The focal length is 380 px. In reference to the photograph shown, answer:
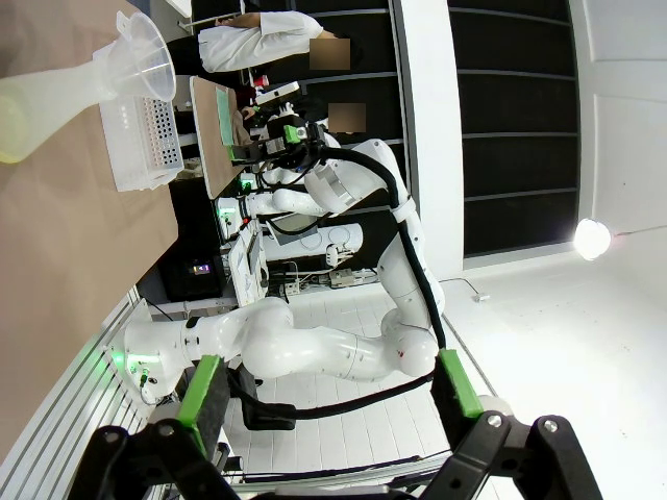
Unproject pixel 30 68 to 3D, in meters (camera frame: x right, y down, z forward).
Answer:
(-0.398, -0.249, 0.335)

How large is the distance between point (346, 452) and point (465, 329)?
6.908 feet

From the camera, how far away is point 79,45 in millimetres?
451

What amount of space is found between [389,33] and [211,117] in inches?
138.70

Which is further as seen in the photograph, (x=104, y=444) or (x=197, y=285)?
(x=197, y=285)

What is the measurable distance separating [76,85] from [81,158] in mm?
210

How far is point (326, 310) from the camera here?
182.51 inches

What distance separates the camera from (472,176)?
4.888m

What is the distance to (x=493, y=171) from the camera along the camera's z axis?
488.9cm

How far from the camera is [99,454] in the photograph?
9.5cm

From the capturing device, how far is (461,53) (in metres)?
4.236

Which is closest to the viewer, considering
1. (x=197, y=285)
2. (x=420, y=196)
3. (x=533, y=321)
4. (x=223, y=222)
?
(x=223, y=222)

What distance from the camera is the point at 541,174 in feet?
16.297

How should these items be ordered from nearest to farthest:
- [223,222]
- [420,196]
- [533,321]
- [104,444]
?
[104,444]
[223,222]
[533,321]
[420,196]

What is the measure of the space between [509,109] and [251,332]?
510.9cm

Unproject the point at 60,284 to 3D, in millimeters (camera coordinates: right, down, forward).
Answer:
(-359, 37, 408)

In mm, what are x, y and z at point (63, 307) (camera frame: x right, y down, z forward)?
(-354, 67, 405)

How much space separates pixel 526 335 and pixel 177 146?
408.3 cm

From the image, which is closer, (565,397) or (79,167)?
(79,167)

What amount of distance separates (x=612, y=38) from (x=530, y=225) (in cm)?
315.4

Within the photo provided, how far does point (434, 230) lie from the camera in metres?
4.955

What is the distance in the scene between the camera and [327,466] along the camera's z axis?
2575 millimetres

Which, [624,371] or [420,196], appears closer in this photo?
[624,371]
